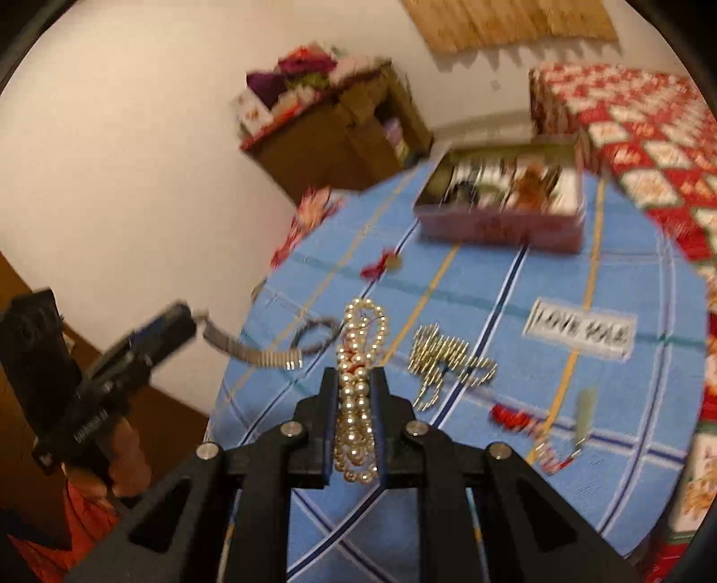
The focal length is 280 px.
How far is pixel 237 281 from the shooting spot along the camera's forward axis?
4.190 feet

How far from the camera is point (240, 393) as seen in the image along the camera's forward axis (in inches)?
13.06

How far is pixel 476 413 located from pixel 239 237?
1.346 meters

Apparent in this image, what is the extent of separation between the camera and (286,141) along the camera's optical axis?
115.3 centimetres

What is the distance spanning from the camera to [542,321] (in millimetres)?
187

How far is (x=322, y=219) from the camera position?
1283 mm

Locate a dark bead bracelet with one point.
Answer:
[318, 330]

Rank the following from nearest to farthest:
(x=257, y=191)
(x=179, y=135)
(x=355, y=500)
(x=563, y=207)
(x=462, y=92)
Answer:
(x=355, y=500)
(x=563, y=207)
(x=179, y=135)
(x=257, y=191)
(x=462, y=92)

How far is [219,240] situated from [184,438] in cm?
93.9

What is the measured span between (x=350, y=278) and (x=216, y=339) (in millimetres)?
223

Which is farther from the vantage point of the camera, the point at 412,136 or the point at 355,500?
the point at 412,136

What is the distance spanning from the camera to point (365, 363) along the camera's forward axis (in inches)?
4.96

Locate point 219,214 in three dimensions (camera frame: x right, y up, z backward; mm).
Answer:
(-636, 447, -1183)

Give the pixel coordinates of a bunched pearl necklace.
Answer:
(361,332)

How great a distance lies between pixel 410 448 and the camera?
0.234 feet

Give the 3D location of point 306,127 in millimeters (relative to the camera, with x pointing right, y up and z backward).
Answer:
(-198, 818, -1058)

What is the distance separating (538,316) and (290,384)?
0.264 meters

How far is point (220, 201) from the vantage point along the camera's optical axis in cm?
118.0

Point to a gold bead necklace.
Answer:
[448,359]

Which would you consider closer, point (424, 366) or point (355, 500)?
point (355, 500)

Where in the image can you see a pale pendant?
(585, 411)
